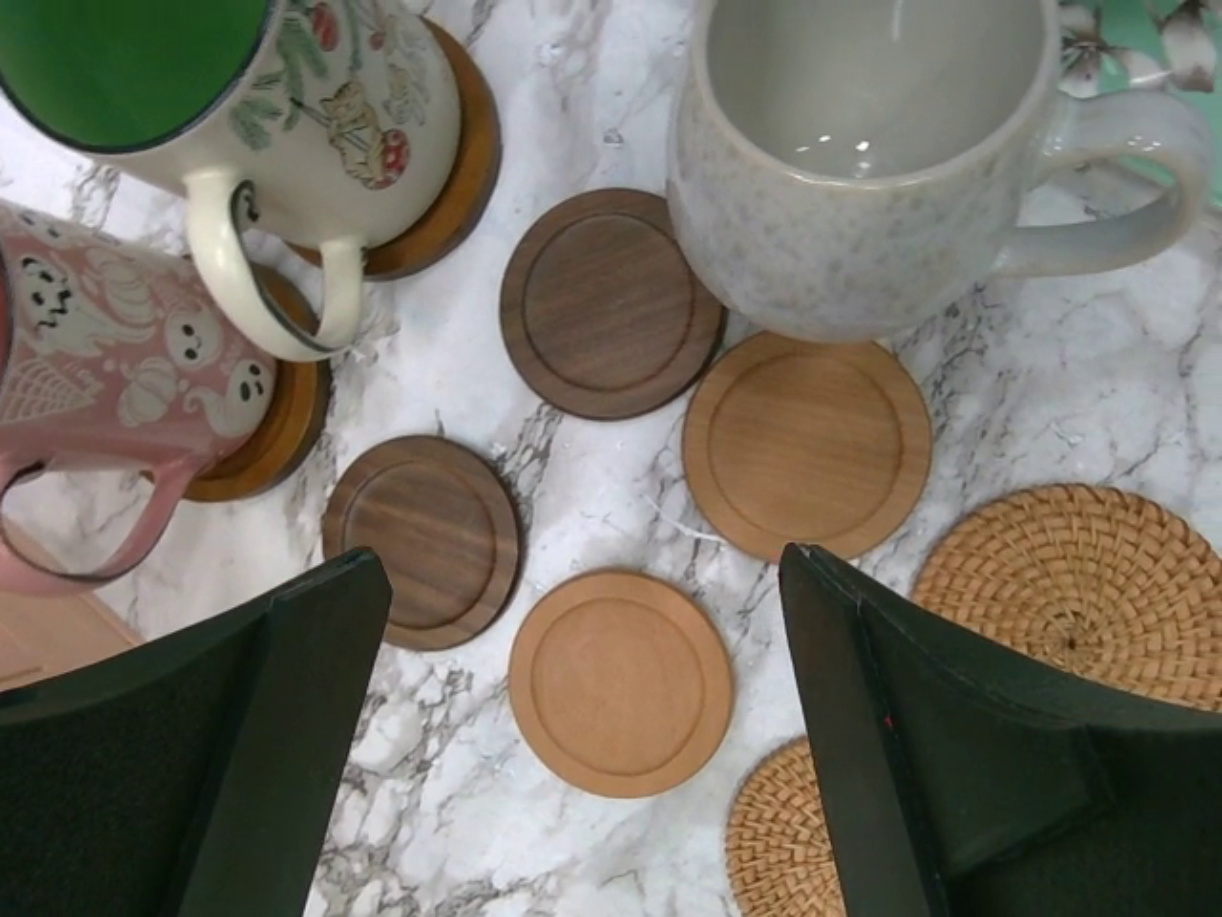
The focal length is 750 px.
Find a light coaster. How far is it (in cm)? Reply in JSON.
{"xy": [812, 449], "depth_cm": 27.6}
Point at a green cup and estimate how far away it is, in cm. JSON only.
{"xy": [231, 79], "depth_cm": 19.2}
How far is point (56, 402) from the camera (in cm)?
22.1
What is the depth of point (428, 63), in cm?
26.5
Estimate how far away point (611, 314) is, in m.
0.29
